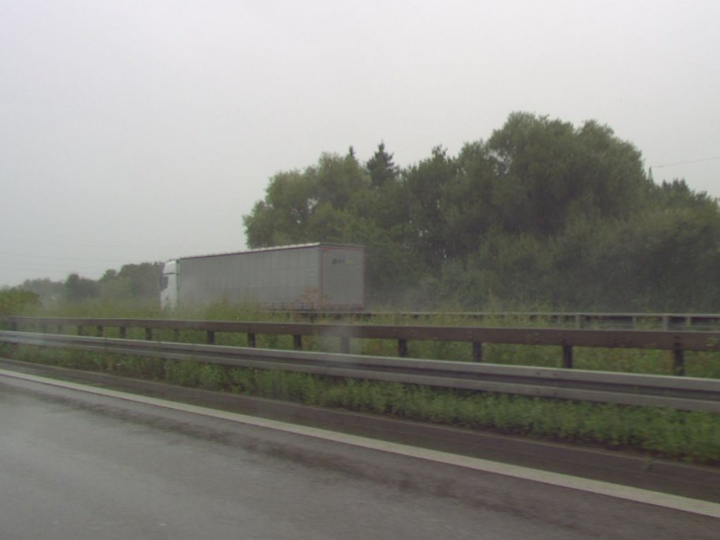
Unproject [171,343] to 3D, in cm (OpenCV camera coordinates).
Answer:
(-365, 142, 1452)

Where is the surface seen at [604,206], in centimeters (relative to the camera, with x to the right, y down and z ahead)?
(1661, -424, 4618)

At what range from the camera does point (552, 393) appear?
7.13 metres

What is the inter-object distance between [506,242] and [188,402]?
34.0m

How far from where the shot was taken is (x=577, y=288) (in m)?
33.6

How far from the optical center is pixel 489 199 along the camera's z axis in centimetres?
4929

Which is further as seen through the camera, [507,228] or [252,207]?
[252,207]

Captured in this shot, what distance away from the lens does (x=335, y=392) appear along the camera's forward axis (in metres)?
10.1

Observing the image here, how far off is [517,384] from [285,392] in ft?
14.0

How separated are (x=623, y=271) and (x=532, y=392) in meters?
26.5

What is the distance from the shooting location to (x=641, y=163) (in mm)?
46571

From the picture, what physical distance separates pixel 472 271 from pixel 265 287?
1677 cm

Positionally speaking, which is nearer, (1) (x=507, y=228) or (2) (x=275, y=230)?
(1) (x=507, y=228)

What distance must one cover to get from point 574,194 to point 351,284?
2271 cm

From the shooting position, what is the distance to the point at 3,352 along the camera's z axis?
74.2 feet

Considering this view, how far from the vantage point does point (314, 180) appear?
65465mm

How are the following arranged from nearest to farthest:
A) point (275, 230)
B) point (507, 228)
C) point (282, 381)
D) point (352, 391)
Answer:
point (352, 391) → point (282, 381) → point (507, 228) → point (275, 230)

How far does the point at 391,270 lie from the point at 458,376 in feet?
77.8

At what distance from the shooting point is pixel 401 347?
10.6m

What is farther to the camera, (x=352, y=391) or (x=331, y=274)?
(x=331, y=274)

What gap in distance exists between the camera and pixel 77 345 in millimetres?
17722

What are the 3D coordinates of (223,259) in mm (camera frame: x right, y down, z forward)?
(-7001, -498, 38750)

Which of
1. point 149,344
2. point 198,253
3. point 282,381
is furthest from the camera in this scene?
point 198,253
